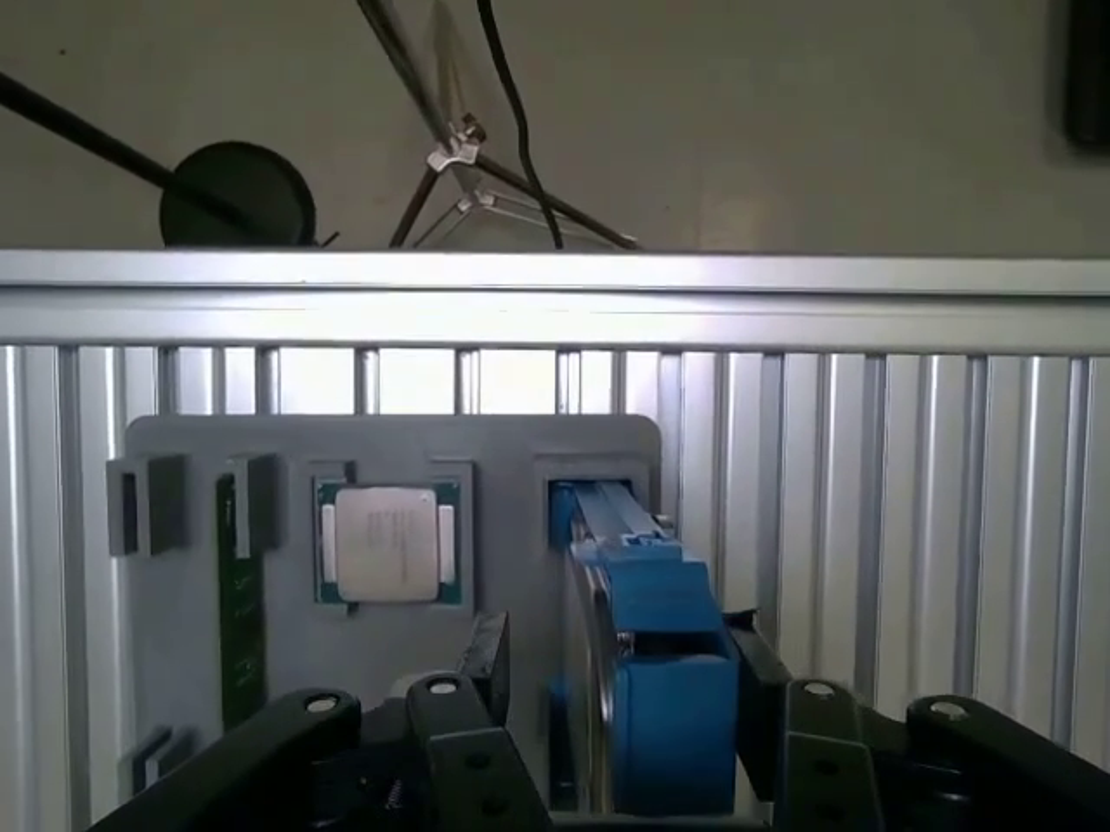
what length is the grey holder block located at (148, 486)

about 0.035 meters

